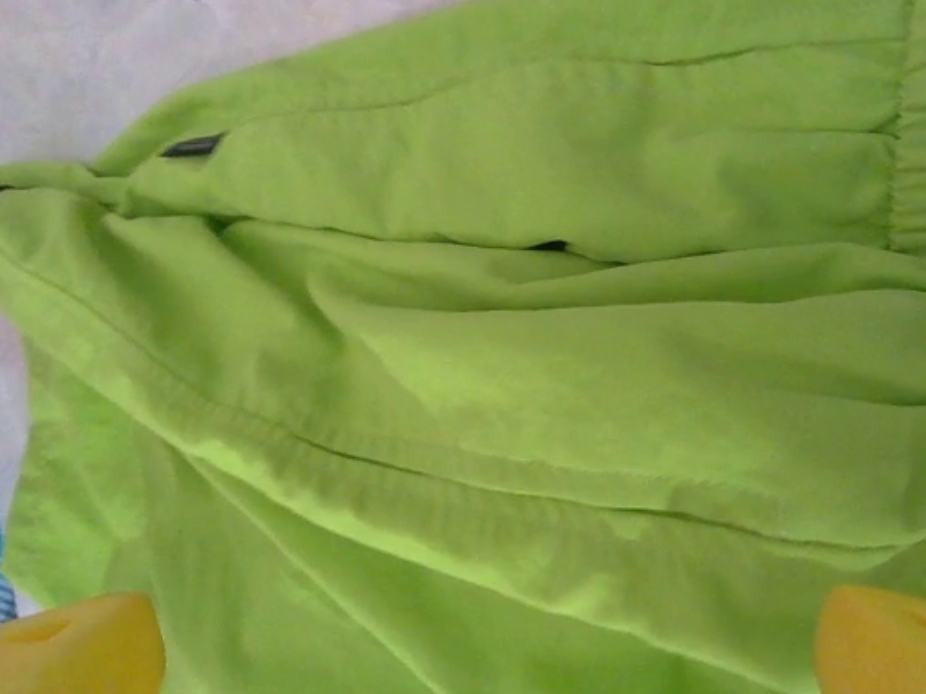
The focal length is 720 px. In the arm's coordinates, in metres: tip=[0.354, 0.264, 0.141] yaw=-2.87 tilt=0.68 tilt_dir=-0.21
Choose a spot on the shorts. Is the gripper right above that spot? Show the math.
Shorts: pixel (536, 375)
Spot straight below the gripper: (696, 469)
Gap right in the image ≈ -0.038 m
Gap up in the image ≈ 0.018 m
Image right, in the arm's axes = (cos(yaw), sin(yaw)) = (cos(-2.87), sin(-2.87)) = (-0.963, -0.268)
Image up, in the arm's axes = (-sin(yaw), cos(yaw)) = (0.268, -0.963)
Move = gap right × image right + gap up × image up = -0.038 × (-0.963, -0.268) + 0.018 × (0.268, -0.963) = (0.041, -0.007) m
Target = tip + move = (0.354, 0.264) + (0.041, -0.007) = (0.395, 0.257) m
Distance to move = √(0.041² + (-0.007)²) = 0.042 m
Lined up (within 0.02 m)? 0.042 ≥ 0.02, so no
